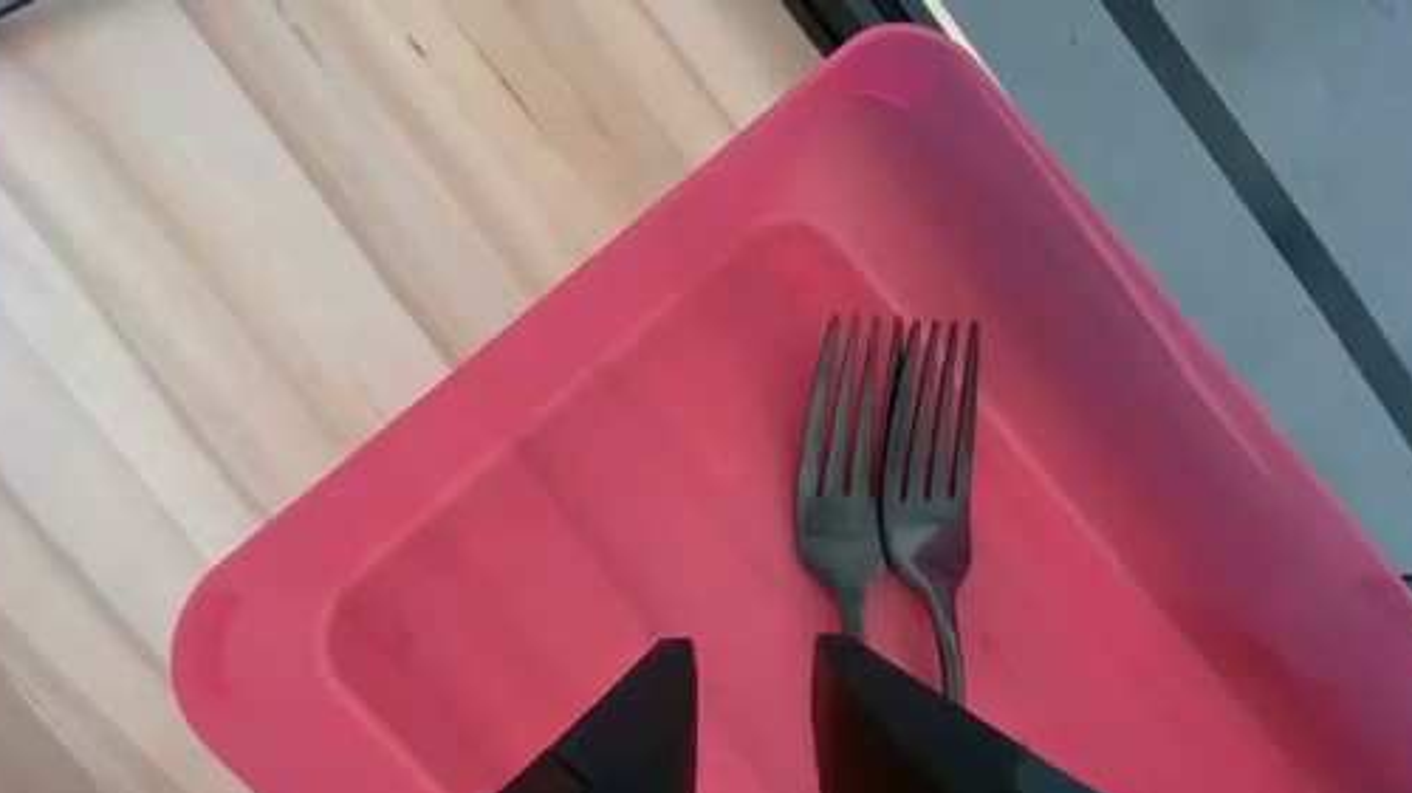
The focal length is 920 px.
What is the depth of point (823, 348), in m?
0.23
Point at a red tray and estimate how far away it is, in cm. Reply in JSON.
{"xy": [1212, 658], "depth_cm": 24.8}
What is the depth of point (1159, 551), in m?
0.24
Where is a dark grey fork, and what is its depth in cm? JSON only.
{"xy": [924, 503], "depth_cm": 23.1}
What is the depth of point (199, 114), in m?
0.21
